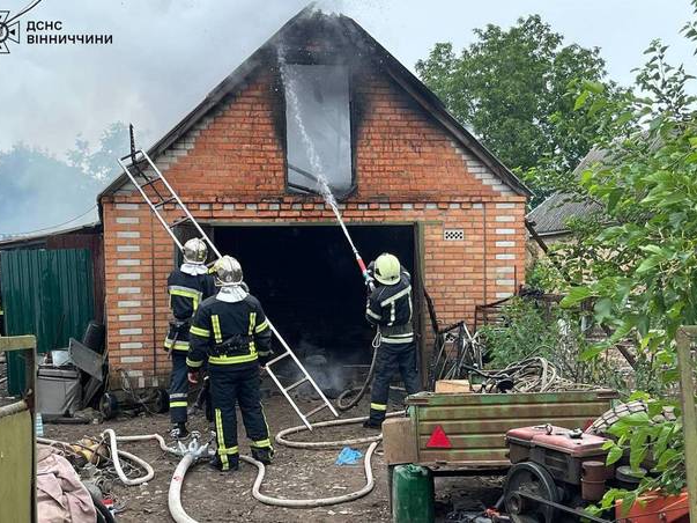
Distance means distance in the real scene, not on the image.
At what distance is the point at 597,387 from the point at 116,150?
242 feet

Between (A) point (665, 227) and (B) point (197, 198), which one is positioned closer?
(A) point (665, 227)

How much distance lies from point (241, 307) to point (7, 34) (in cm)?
1027

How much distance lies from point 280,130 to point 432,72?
30.6 m

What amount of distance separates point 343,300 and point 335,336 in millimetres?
760

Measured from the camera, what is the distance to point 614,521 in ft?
13.0

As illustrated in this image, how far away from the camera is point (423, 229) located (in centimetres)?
1047

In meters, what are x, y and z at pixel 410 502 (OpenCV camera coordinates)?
(0.43, 1.67, 5.26)

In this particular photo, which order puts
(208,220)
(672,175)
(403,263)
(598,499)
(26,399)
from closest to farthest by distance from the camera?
1. (672,175)
2. (26,399)
3. (598,499)
4. (208,220)
5. (403,263)

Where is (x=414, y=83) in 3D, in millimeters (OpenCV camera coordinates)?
(901, -2427, 10373)

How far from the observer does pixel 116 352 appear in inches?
391

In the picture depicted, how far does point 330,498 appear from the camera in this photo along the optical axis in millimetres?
6190

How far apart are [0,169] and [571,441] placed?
220ft

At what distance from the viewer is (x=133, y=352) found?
9.96 meters

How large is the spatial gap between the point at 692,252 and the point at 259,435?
554 cm

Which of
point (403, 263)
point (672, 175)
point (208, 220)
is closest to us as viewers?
point (672, 175)

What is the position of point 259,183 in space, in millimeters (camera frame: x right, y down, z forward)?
(-1203, -1055, 10280)

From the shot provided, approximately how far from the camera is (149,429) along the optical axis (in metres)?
8.94

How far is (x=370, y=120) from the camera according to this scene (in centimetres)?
1046

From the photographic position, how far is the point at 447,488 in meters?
6.38

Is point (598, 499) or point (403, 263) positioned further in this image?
point (403, 263)

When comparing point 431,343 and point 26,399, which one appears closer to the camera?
point 26,399

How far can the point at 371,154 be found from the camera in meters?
10.4
